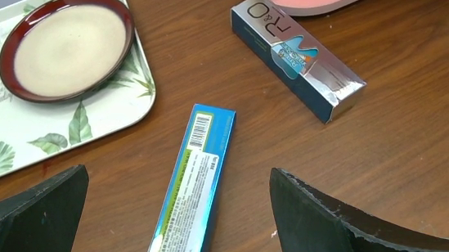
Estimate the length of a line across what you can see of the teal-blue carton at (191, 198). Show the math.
Physical size ≈ 5.0 cm
Opposite edges: (167, 191), (215, 206)
Size in the image = √((215 − 167)² + (206 − 191)²) = 50 px
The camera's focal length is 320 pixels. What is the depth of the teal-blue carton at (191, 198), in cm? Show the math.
Distance = focal length × physical size / size in the image = 320 × 5.0 / 50 = 32.0 cm
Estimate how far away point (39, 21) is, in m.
0.499
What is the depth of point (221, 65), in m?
0.427
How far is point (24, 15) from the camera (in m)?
0.536
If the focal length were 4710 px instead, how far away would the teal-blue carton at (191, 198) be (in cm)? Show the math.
Distance = focal length × physical size / size in the image = 4710 × 5.0 / 50 = 471.0 cm
